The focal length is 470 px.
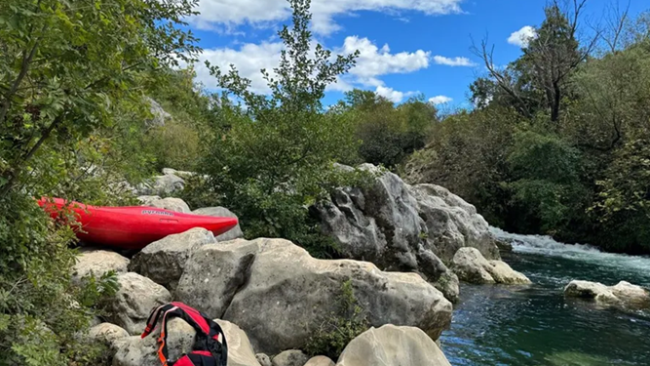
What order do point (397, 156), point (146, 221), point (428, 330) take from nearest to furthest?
point (428, 330) → point (146, 221) → point (397, 156)

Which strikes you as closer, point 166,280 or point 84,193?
point 84,193

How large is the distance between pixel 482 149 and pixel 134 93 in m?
23.4

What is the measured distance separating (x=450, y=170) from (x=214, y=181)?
62.8 feet

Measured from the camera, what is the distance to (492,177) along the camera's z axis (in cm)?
2335

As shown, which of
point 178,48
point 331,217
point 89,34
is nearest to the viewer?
point 89,34

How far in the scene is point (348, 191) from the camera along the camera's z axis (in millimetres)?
9885

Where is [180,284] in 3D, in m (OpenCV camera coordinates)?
(-1.58, 1.11, 5.17)

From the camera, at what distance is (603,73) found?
60.0 ft

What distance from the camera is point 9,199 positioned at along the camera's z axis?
9.74ft

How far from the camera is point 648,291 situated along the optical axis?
11034 millimetres

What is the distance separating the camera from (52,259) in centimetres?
364

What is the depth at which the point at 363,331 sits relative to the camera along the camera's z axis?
488 centimetres

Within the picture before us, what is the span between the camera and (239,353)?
406 cm

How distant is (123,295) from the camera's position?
4735 millimetres

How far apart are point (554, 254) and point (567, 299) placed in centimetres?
677

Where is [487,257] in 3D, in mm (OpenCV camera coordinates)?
(5011, 2277, 14395)

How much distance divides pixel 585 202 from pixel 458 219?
6.97m

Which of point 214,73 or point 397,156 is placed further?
point 397,156

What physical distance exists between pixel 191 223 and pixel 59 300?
3268 millimetres

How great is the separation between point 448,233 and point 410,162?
1895cm

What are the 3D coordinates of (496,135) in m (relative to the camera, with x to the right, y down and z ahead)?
(9.01, -2.51, 24.41)
